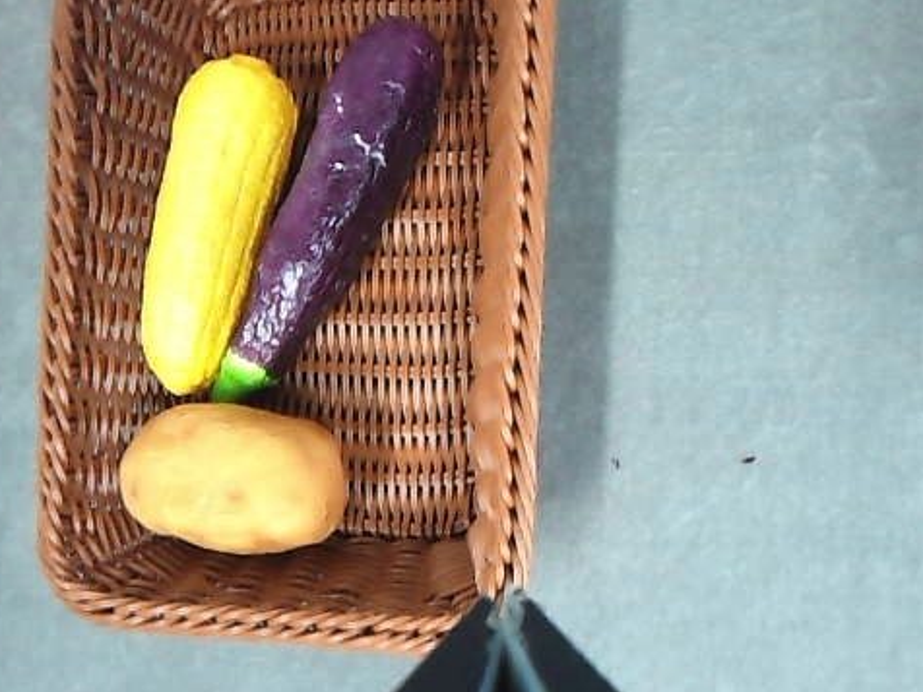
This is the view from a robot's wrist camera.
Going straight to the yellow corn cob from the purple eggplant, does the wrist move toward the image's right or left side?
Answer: Left
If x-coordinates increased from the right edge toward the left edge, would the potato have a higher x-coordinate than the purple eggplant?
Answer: Yes
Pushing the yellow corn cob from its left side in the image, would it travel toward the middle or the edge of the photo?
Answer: The middle
